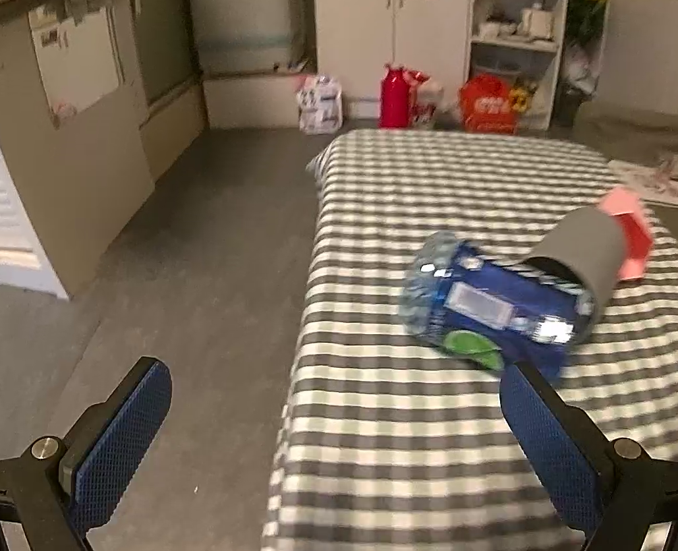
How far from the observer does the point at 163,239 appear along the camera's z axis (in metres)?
1.22

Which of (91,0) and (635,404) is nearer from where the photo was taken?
(635,404)

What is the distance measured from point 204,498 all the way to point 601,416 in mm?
674

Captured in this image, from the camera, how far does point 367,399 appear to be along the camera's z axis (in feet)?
0.80

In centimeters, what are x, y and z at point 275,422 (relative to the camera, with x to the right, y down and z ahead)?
(-12.4, 29.2, 76.3)

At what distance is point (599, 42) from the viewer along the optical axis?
158.7cm

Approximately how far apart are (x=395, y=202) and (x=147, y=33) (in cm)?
150.0

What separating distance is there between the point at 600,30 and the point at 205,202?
2135mm

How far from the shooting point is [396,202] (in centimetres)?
40.0

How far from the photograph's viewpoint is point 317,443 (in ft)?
0.72

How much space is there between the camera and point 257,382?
0.83 meters

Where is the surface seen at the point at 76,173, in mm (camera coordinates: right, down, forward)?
(-774, -287, 987)

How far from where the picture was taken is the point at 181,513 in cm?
61.0

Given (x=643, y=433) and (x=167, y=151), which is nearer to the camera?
(x=643, y=433)

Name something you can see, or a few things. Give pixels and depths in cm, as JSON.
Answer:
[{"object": "pink cup", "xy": [629, 234], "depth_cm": 27.7}, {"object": "grey cup", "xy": [586, 254], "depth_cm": 23.4}, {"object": "bottle", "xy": [487, 314], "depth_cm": 21.7}]

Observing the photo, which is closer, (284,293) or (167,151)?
(284,293)

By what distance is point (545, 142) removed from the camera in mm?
516

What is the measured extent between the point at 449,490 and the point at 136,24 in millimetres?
1689
